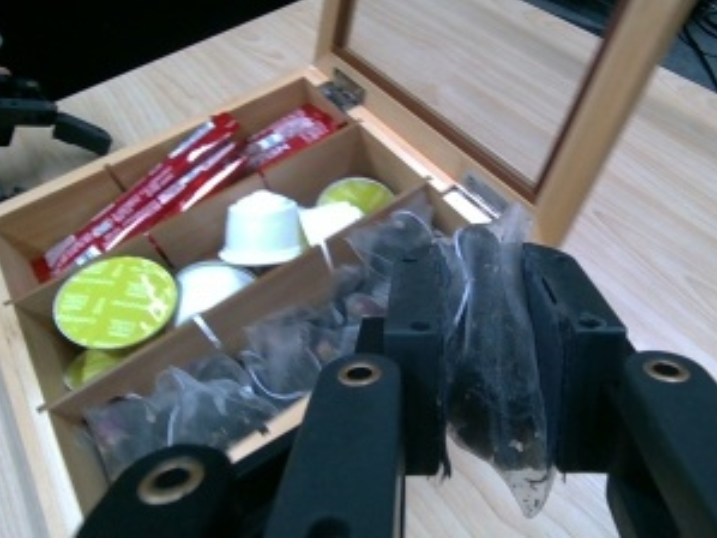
To make the cup bump the lid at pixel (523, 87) by a sideways shove, should the shove go leftward or rightward, as the camera sees it?
rightward
Sweeping a vertical line from the image's left edge toward its right, would it reach the lid before the cup?
no
